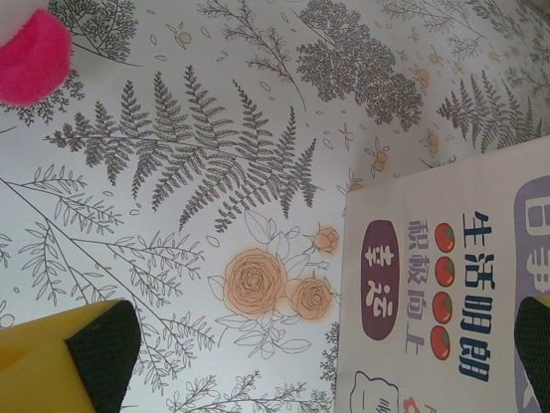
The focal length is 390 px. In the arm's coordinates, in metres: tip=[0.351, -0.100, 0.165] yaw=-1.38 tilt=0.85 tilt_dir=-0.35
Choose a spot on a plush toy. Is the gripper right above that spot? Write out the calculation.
Plush toy: at (33, 40)
Where the gripper would land: (193, 293)
Gap right in the picture ≈ -0.084 m
Gap up in the picture ≈ 0.105 m
Picture right, in the arm's axes = (cos(yaw), sin(yaw)) = (cos(-1.38), sin(-1.38)) = (0.190, -0.982)
Picture up, in the arm's axes = (-sin(yaw), cos(yaw)) = (0.982, 0.190)
Move = gap right × picture right + gap up × picture up = -0.084 × (0.190, -0.982) + 0.105 × (0.982, 0.190) = (0.087, 0.102) m
Target = tip + move = (0.351, -0.100) + (0.087, 0.102) = (0.438, 0.002) m
Distance to move = √(0.087² + 0.102²) = 0.134 m
Lined up (within 0.02 m)? 0.134 ≥ 0.02, so no
